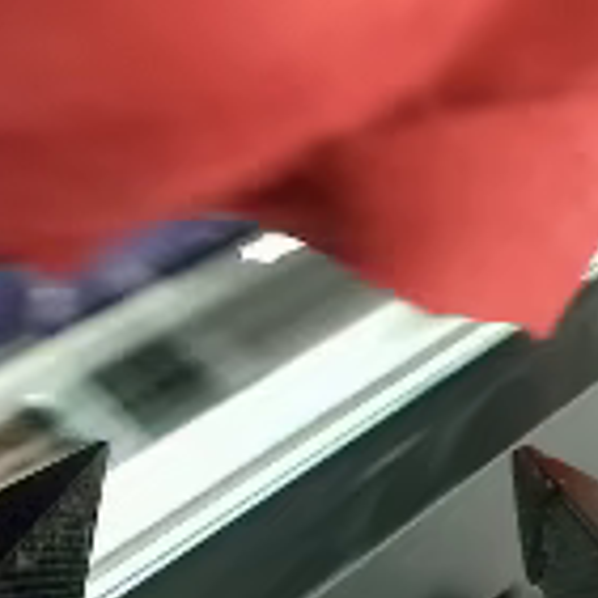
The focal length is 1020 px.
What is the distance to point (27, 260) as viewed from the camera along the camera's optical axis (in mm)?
214

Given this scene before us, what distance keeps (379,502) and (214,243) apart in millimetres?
106

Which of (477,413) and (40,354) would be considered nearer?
(40,354)

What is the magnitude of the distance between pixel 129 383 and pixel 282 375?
4.9cm

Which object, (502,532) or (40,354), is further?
(502,532)

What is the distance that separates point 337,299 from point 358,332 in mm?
16

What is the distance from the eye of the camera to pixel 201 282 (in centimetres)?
24.8

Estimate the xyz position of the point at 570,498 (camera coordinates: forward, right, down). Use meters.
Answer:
(0.103, 0.028, 0.020)

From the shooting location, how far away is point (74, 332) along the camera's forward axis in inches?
9.08

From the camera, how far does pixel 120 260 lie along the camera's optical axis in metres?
0.23

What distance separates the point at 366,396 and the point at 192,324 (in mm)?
76

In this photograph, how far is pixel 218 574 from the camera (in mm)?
290

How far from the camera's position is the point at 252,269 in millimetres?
256

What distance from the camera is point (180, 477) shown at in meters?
0.27

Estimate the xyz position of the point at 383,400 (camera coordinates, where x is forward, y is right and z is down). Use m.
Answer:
(0.312, 0.026, 0.031)

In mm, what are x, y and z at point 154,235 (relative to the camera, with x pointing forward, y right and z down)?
(233, -33, -15)

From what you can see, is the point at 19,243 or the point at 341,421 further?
the point at 341,421

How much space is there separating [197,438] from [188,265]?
0.05m

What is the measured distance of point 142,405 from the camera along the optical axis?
0.25 metres

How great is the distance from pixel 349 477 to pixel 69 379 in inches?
4.19

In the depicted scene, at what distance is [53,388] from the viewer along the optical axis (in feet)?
0.77
